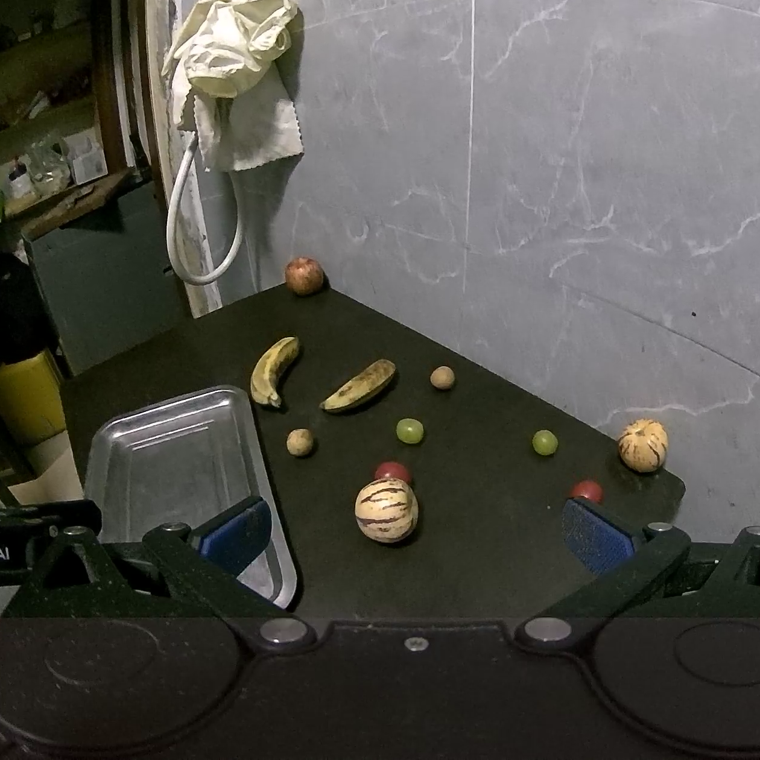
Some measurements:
Prompt: Planning a pinch grasp on the striped melon @ (385, 508): how wide is it?
[1] 0.6 centimetres
[2] 1.2 centimetres
[3] 2.5 centimetres
[4] 5.0 centimetres
Response: 4

Prompt: From where this photo was taken, how far away is the striped melon @ (385, 508)?
[1] 34.1 centimetres
[2] 135.3 centimetres
[3] 85.4 centimetres
[4] 53.9 centimetres
Response: 1

Prompt: How far from the camera would you say the empty steel tray @ (128, 434) is?
[1] 9.7 centimetres
[2] 4.5 centimetres
[3] 46.2 centimetres
[4] 21.2 centimetres
Response: 3

